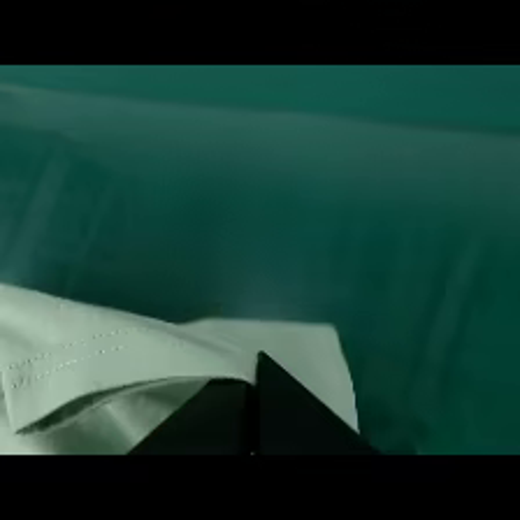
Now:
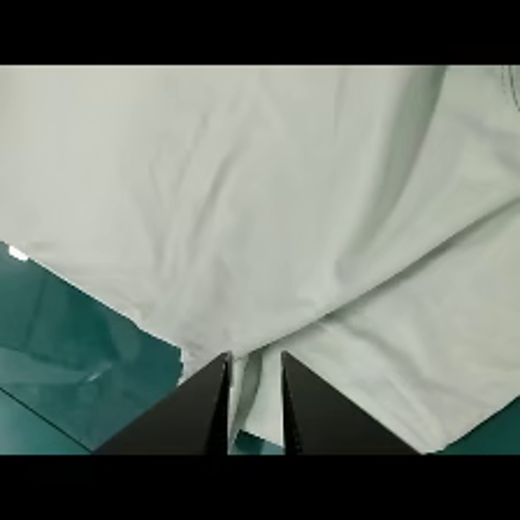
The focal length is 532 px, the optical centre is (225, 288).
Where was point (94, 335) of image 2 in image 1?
out of view
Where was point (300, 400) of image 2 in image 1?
on the gripper
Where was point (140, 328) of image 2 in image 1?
out of view
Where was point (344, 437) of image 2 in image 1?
on the gripper
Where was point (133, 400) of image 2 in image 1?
out of view
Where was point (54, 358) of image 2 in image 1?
out of view
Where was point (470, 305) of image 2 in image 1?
out of view
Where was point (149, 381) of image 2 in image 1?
out of view
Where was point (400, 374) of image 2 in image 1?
out of view
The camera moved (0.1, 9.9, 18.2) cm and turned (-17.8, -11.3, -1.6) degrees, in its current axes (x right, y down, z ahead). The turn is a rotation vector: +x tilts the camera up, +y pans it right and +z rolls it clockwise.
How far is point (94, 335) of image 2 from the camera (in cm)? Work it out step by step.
In image 1: out of view, so can't triangulate
Depth ~ 48.7 cm
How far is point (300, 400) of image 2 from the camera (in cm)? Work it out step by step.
In image 1: it moves with the camera, so can't triangulate
Depth ~ 12.9 cm
